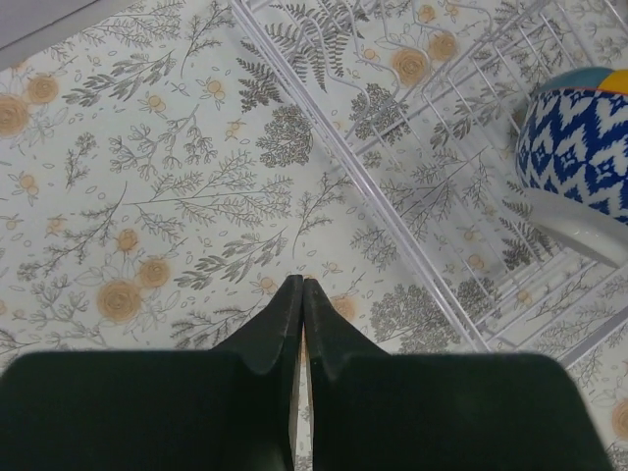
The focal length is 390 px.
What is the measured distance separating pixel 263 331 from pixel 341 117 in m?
0.318

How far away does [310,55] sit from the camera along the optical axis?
374mm

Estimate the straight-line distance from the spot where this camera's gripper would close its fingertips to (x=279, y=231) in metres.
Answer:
0.218

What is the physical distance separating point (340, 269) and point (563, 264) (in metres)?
0.224

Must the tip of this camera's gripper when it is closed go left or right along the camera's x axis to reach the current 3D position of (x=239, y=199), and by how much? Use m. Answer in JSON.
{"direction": "left", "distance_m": 0.061}

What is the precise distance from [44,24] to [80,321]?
28.5 centimetres

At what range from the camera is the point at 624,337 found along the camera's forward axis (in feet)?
1.247

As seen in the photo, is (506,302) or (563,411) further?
(506,302)

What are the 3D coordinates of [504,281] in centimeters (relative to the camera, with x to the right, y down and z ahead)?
(19.5, 4.1, 37.5)

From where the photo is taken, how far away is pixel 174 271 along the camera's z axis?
35.7 centimetres

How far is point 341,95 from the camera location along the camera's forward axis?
37.4 cm

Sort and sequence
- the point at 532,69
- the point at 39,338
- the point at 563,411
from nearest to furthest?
the point at 563,411, the point at 39,338, the point at 532,69

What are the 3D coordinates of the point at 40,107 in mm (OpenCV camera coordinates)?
(-249, -123, 357)

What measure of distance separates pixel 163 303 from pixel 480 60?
391 millimetres

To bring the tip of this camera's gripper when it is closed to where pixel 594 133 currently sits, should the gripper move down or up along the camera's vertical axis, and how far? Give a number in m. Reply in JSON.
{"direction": "up", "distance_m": 0.065}

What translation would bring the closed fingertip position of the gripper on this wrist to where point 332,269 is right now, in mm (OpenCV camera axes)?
(26, 11, 216)

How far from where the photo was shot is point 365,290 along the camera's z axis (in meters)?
0.367

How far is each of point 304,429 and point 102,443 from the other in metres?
0.093

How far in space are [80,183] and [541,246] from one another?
448mm

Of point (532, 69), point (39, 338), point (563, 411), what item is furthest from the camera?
point (532, 69)

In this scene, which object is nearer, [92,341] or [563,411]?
[563,411]

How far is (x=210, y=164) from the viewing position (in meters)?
0.363

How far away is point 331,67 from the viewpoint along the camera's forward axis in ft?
1.230

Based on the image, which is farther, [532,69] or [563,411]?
[532,69]

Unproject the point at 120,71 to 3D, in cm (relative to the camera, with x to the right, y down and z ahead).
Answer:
(-17.7, -16.0, 36.3)

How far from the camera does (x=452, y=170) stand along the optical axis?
0.377 meters

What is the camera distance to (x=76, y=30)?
36.6 cm
